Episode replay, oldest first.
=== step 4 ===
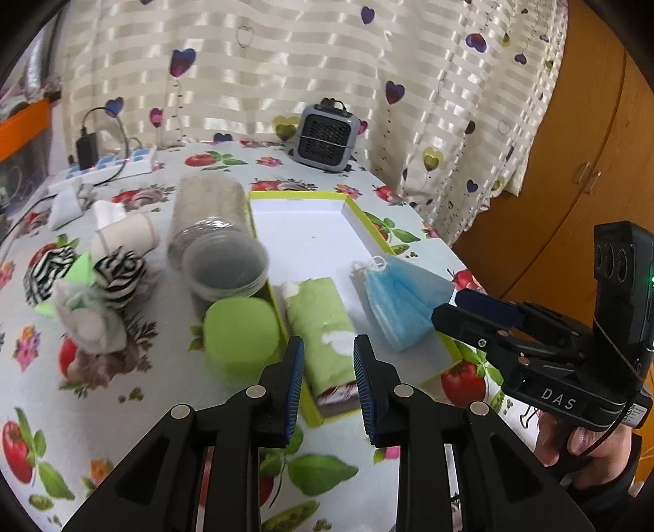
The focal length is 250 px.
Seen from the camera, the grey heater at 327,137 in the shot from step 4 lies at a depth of 44 cm.
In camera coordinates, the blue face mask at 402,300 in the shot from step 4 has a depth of 24 cm.
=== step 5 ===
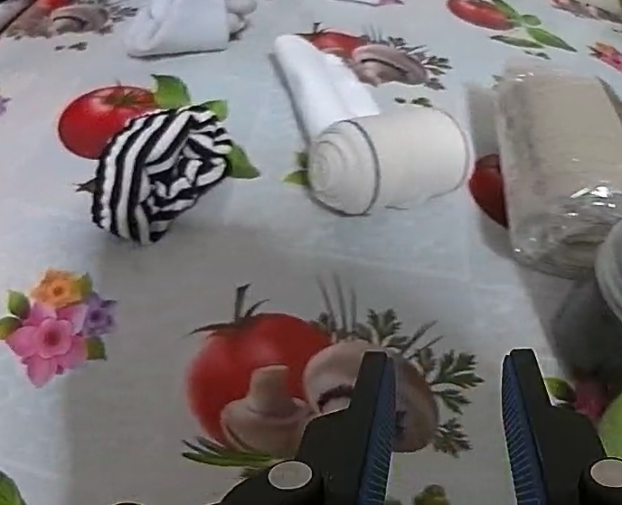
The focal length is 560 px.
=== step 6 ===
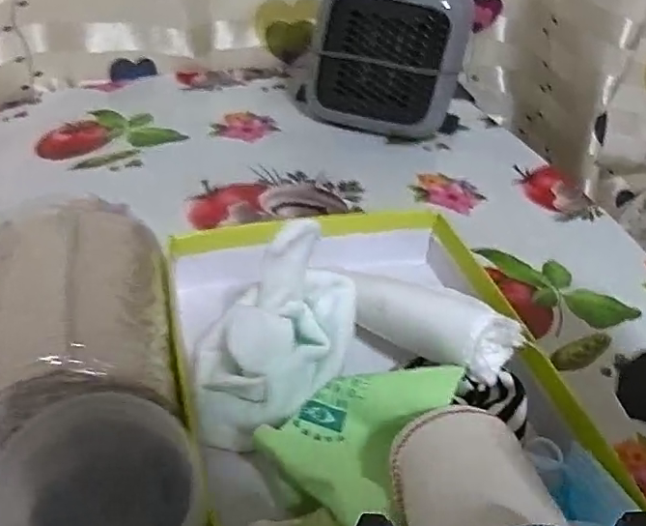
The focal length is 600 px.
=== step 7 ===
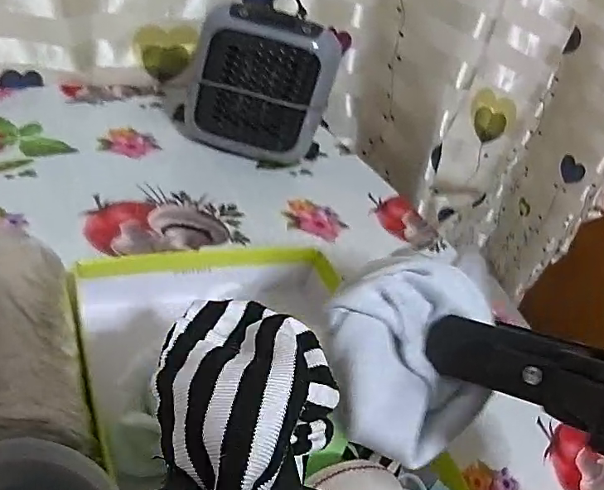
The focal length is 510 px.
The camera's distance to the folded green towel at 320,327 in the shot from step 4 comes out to 19 cm.
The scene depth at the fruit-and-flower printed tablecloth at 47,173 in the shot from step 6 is 41 cm.
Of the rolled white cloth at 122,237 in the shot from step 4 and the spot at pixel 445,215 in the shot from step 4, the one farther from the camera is the spot at pixel 445,215 in the shot from step 4.
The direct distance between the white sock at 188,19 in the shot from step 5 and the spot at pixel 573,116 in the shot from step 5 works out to 24 cm.
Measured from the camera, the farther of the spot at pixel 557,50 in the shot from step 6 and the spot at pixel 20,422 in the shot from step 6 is the spot at pixel 557,50 in the shot from step 6.
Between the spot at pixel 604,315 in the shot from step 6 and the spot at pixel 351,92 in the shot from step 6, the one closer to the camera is the spot at pixel 604,315 in the shot from step 6.
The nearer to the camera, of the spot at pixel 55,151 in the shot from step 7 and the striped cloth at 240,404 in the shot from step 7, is the striped cloth at 240,404 in the shot from step 7.
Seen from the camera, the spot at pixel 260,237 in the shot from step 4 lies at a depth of 29 cm.
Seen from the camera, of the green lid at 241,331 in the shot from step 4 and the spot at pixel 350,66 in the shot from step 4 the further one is the spot at pixel 350,66 in the shot from step 4.
